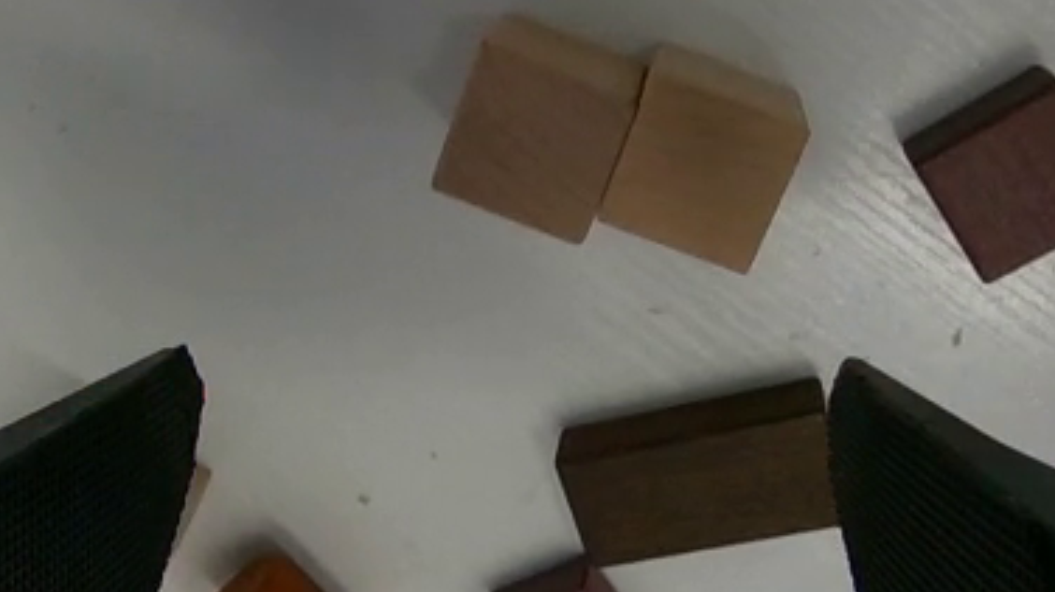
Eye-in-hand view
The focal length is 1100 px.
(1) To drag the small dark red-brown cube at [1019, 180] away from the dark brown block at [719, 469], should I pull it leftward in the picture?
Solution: No.
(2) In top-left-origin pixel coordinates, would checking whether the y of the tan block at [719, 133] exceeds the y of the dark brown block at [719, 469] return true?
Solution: No.
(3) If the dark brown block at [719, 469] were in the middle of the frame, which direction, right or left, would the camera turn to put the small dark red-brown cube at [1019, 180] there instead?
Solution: Right.
